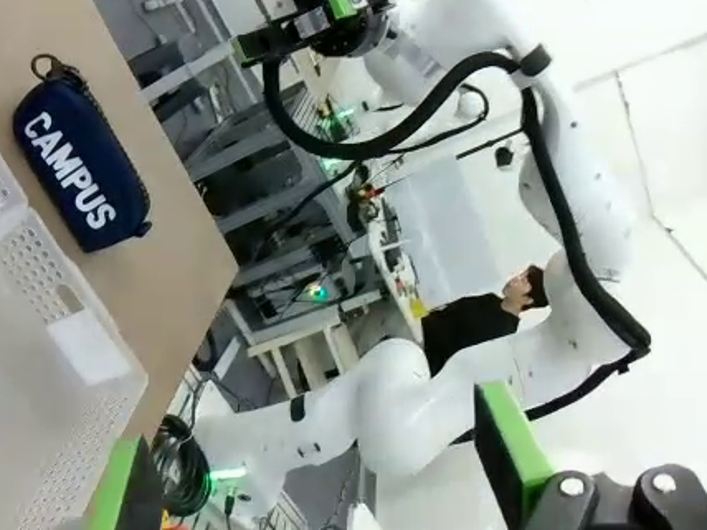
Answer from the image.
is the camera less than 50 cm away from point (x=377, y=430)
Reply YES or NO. NO
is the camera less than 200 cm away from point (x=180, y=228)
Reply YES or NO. YES
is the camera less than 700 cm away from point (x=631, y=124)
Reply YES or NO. YES
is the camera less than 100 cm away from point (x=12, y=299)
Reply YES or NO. YES
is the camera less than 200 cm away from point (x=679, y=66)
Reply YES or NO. NO
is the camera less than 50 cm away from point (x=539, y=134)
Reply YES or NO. NO
